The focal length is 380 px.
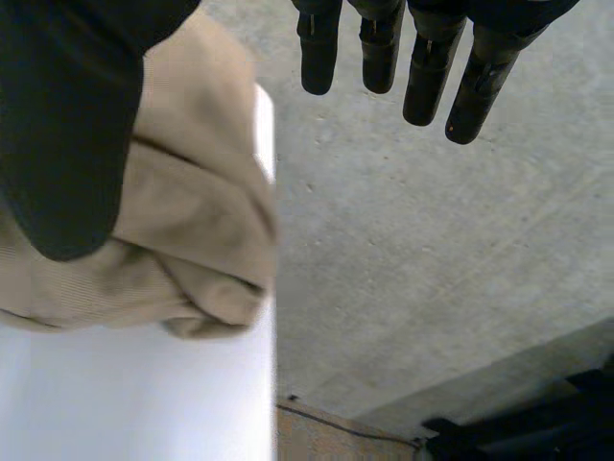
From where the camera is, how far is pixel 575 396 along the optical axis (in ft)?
3.431

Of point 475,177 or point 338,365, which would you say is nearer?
point 475,177

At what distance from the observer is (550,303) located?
2.665ft

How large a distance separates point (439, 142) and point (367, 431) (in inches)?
37.69

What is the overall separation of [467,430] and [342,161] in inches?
40.98

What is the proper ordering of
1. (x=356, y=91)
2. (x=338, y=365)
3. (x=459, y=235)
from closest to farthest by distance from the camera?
(x=356, y=91)
(x=459, y=235)
(x=338, y=365)

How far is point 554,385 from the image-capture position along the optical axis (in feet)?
3.354

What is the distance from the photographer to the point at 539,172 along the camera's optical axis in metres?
0.617

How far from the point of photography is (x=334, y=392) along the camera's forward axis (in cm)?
100.4

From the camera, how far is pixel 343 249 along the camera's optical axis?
69.5 centimetres

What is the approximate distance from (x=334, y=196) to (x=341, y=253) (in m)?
0.122

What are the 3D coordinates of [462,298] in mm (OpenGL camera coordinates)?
(333, -148, -788)

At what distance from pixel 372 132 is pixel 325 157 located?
0.266ft

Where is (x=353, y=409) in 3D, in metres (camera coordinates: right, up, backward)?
(0.142, -0.518, -1.071)

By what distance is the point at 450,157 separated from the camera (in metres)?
0.604

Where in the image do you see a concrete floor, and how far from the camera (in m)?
(431,268), 0.733 m

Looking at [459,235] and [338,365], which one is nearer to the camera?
[459,235]

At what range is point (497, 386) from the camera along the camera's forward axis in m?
1.014
